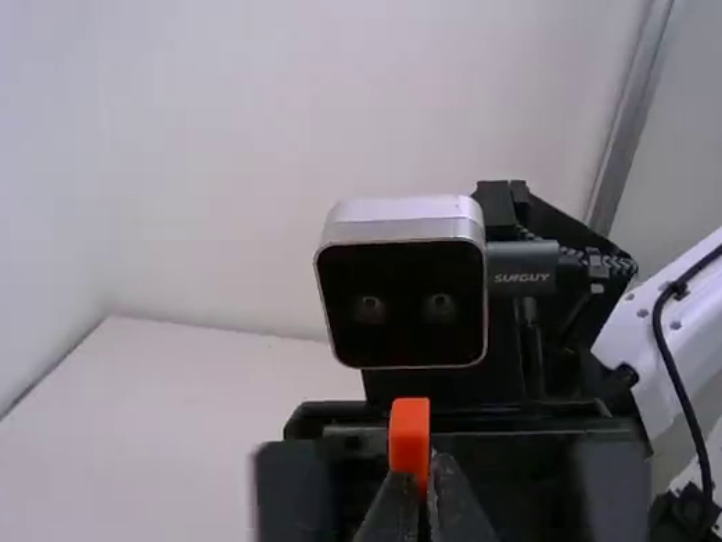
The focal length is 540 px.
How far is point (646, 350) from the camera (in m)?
0.285
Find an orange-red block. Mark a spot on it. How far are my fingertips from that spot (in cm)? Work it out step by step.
Where the fingertips would meet: at (423, 485), depth ≈ 9.5 cm
Orange-red block: at (409, 434), depth ≈ 7.5 cm
Forward = object depth - fingertip depth = 7.5 - 9.5 = -2.0 cm
Right of the fingertips ≈ -0.2 cm
Down from the fingertips ≈ -1.4 cm
Total distance = √(forward² + right² + down²) = √((-2.0)² + (-0.2)² + (-1.4)²) = 2.4 cm
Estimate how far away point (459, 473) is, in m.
0.085
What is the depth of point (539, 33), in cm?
79.2
